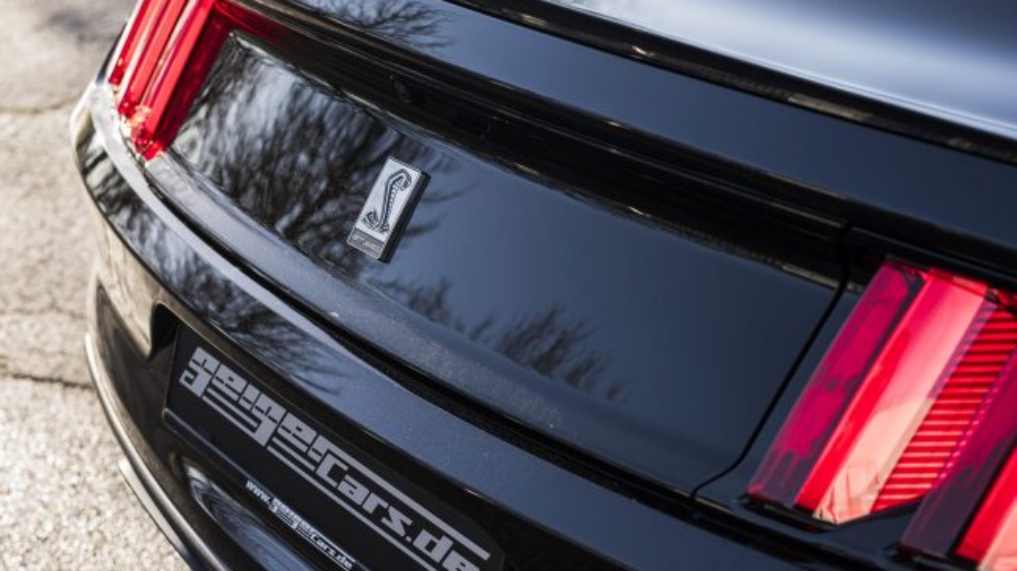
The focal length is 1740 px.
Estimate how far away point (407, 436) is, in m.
1.682
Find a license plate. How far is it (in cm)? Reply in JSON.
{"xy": [338, 496], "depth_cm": 181.7}
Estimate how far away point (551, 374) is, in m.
1.616
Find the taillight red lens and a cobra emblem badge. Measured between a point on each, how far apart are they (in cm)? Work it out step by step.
Taillight red lens: pixel (171, 54), depth ~ 206.5 cm
Cobra emblem badge: pixel (387, 208), depth ~ 175.4 cm
Offset across the image ~ 32.0 cm
Depth offset = 206.5 - 175.4 = 31.1 cm
Total distance = sqrt(offset across the image**2 + depth offset**2) = sqrt(32.0**2 + 31.1**2) = 44.6 cm
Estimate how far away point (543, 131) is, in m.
1.614
